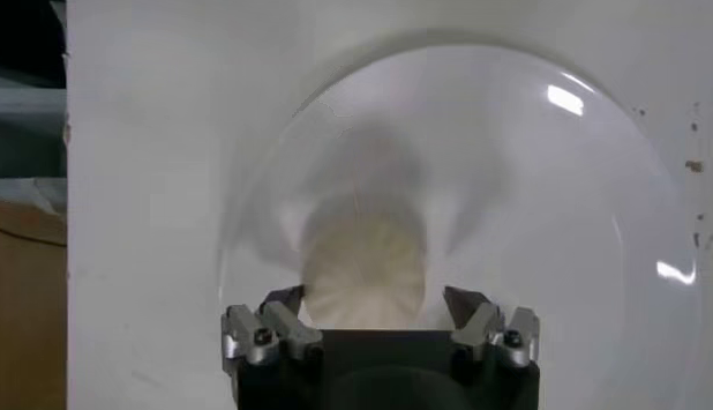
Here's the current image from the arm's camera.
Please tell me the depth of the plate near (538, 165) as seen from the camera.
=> 26.5 cm
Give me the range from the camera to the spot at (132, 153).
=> 24.6 cm
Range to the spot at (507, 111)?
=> 25.3 cm
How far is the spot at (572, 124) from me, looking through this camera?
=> 25.4 cm
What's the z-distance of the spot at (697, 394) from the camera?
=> 28.6 cm
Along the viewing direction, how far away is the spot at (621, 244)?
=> 27.4 cm
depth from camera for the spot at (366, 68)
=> 23.4 cm
